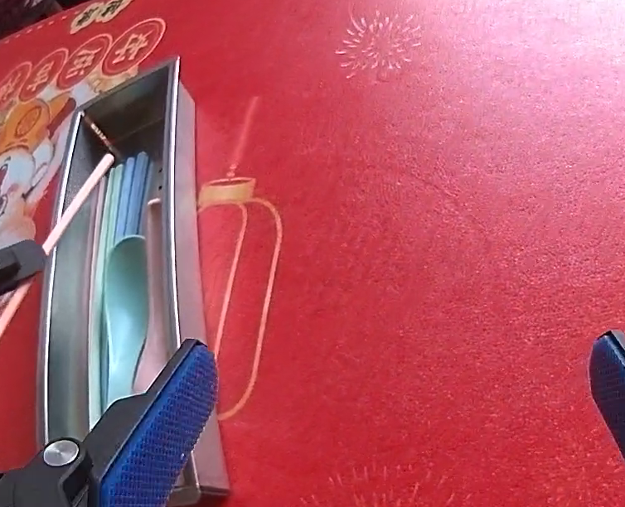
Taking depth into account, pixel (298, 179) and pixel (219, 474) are 0.17 m apart.
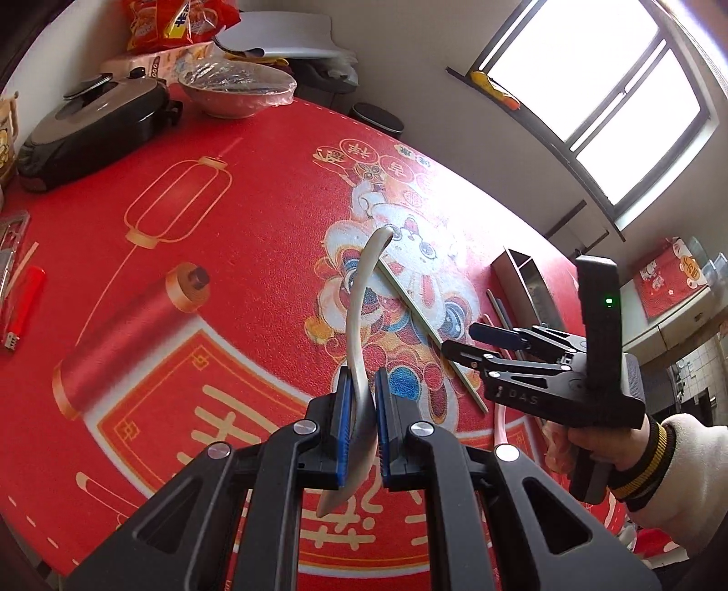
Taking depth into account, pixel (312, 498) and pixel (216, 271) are 0.20 m apart.
